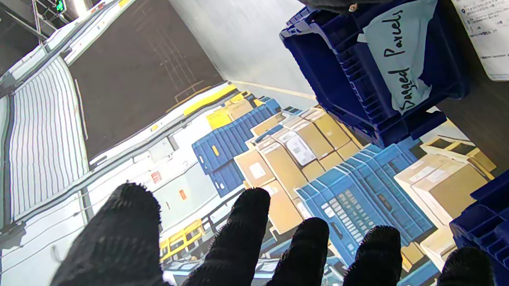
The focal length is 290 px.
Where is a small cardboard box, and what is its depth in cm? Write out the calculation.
Pixel: (257, 173)
Edges: (243, 174), (265, 161)
Apparent size = √((265 − 243)² + (174 − 161)²) = 26 px
Real size ≈ 5.3 cm
Distance from the camera = focal length × real size ÷ apparent size = 290 × 5.3 ÷ 26 = 59.1 cm
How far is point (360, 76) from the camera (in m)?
0.36
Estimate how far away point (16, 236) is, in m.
0.67
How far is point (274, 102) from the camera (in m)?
0.68
